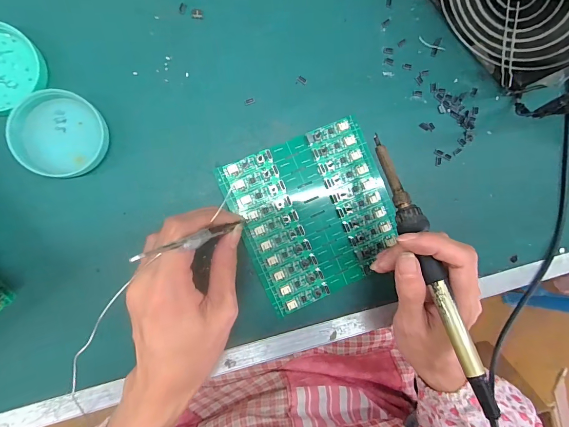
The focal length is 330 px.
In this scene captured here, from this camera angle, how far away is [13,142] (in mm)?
264

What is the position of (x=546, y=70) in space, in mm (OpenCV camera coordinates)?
(222, -121, 262)

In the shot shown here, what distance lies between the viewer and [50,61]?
0.276 meters

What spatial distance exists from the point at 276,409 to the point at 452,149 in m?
0.332

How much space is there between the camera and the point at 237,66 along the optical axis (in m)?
0.290

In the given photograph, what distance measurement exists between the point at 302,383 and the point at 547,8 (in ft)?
1.380

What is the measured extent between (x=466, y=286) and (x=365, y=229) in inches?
4.02

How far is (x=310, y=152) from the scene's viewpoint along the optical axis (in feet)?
0.962

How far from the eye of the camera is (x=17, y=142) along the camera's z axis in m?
0.266

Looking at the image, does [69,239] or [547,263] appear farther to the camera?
[547,263]

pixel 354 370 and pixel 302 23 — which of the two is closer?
pixel 302 23

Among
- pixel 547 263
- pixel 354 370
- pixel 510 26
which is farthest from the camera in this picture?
pixel 354 370

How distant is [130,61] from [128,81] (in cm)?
1.7

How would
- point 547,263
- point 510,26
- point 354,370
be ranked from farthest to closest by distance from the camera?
1. point 354,370
2. point 547,263
3. point 510,26

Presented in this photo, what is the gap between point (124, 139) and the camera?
0.931ft

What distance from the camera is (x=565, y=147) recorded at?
314 mm

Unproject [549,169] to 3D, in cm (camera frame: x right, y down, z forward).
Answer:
(26.9, -4.5, 31.4)

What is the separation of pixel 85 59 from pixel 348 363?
1.350ft

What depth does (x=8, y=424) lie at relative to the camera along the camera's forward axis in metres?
0.272

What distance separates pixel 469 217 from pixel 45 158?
1.217ft

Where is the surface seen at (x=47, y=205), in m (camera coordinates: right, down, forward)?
(-0.185, -0.007, 0.278)

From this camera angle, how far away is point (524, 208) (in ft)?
1.031
